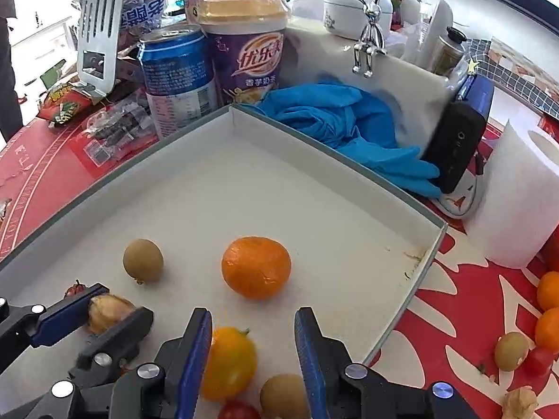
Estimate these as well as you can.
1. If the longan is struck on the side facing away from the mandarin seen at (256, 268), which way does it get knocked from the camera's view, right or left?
Right
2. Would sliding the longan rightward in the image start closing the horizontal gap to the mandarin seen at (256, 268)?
Yes
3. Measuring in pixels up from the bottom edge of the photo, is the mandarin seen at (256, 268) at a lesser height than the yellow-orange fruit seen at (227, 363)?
No
